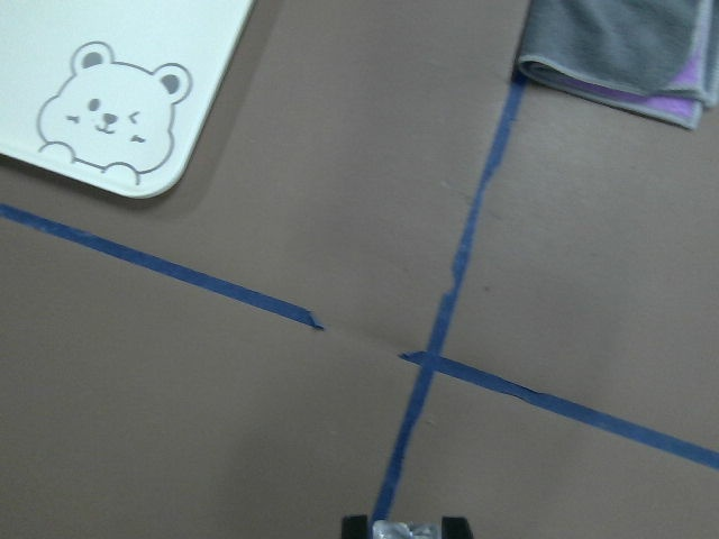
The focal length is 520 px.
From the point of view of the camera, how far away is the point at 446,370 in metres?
0.337

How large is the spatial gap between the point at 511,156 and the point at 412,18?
12.9cm

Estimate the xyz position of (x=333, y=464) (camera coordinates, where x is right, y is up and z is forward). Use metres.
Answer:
(-0.018, -0.126, 0.333)

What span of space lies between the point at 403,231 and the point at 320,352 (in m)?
0.099

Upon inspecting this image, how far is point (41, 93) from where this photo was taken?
399 mm

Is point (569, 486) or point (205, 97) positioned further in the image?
point (205, 97)

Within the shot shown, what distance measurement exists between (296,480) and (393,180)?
8.27 inches

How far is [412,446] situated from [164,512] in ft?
0.548

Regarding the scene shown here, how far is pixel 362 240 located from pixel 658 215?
19.7cm

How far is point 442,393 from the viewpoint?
1.099 ft

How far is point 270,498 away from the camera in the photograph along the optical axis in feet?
1.092

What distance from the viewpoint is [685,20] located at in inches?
13.83

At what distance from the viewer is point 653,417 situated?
1.055ft

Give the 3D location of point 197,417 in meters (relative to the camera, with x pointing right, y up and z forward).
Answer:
(-0.109, -0.100, 0.346)

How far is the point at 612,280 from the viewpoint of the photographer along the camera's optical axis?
13.32 inches

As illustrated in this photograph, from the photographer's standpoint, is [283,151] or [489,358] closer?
[489,358]

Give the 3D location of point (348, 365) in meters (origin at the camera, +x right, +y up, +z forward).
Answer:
(-0.008, -0.065, 0.343)

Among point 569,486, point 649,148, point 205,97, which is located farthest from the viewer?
point 205,97

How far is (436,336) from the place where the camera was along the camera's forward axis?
342mm

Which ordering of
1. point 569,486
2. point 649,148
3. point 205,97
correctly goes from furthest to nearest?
point 205,97, point 649,148, point 569,486

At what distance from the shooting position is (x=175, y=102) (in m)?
0.387

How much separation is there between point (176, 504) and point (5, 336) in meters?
0.173

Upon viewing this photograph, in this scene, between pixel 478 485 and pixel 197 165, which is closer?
pixel 478 485
